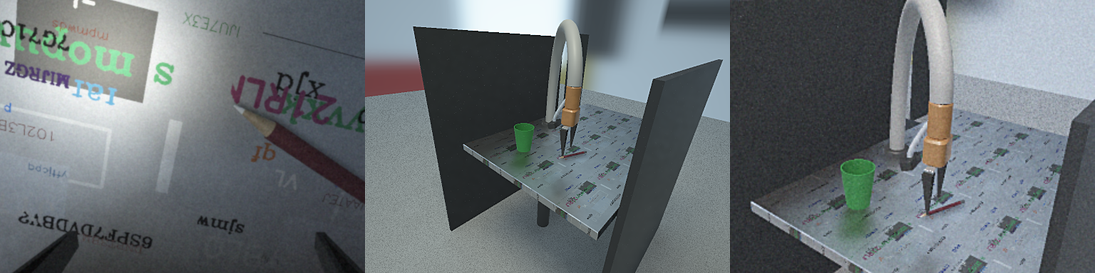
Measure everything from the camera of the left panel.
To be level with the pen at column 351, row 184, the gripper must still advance 5 cm.
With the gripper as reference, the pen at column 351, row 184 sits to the right.
